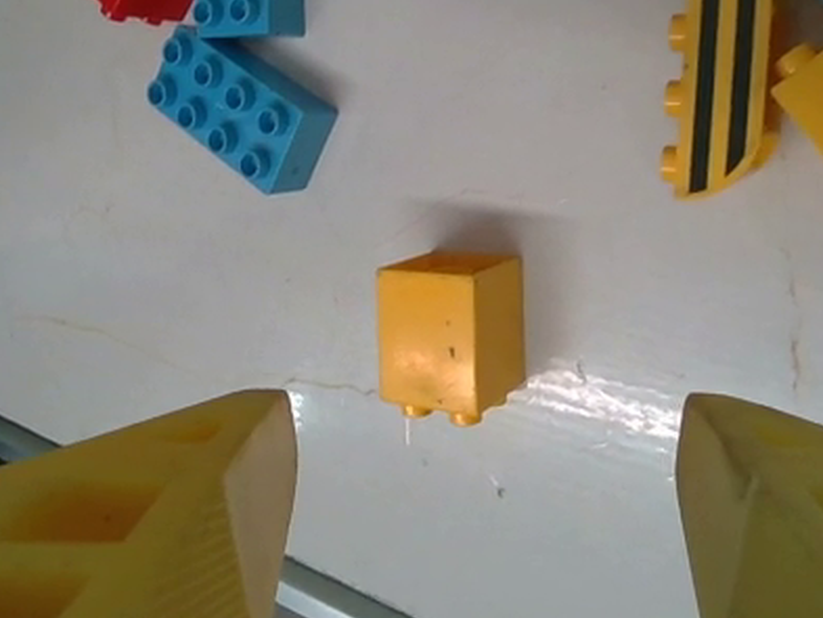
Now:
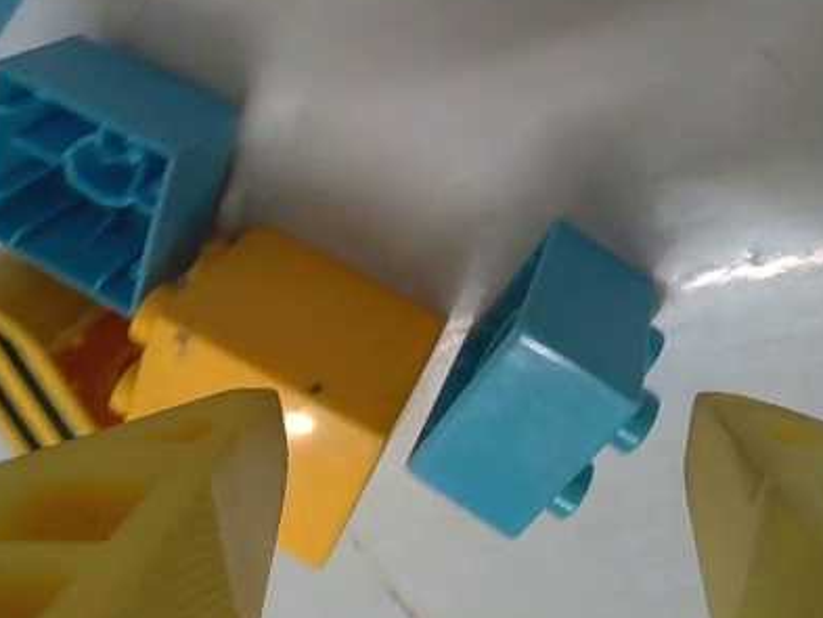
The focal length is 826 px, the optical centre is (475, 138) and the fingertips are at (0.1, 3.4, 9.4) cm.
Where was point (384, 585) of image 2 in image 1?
[791, 331]
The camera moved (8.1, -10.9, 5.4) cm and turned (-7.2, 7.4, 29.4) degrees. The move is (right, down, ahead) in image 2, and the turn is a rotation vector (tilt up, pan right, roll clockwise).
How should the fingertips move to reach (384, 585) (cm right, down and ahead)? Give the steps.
Same point in image 1: (791, 331)
Lens distortion: small
Without the rotation = (791, 331) rotated by (7.2, -7.4, -29.4) degrees = (701, 79)
Parallax in y = 79 - 585 = -506 px
Pixels from centre = 79 - 138 = -59 px
Depth = (focal length * move down - pixels from centre * move ahead) / parallax = (826 * (-10.9) - (-59) * 5.4) / (-506) = (-9003.4 - (-318.6)) / (-506) = -8684.8 / (-506) = 17.2 cm
Right of the camera = (x - centre x) * depth / focal length = (384 - 475) * 17.2 / 826 = -1.9 cm
Down from the camera = (y - centre y) * depth / focal length = (585 - 138) * 17.2 / 826 = 9.3 cm
Offset = (right, down, depth) - fingertips = (-1.9, 9.3, 17.2) - (0.1, 3.4, 9.4) = (-2.0, 5.9, 7.8) cm
Would closing now pinch that exact spot? no
